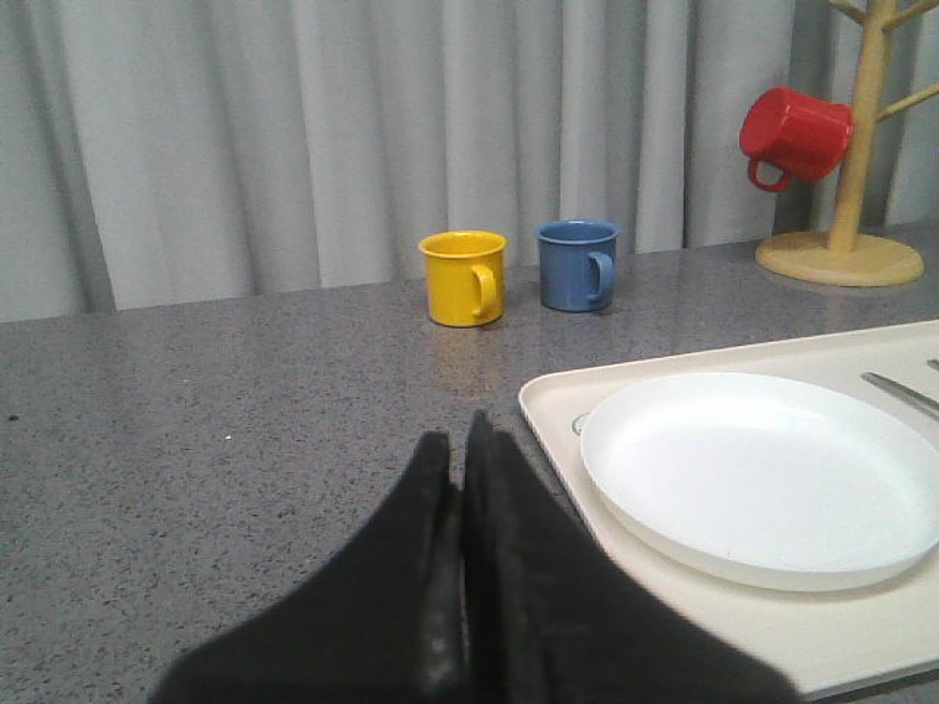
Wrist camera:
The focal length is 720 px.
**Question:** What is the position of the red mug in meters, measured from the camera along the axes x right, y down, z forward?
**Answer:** 0.294, -0.171, 0.660

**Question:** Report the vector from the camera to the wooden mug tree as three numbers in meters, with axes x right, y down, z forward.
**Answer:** 0.373, -0.062, 0.727

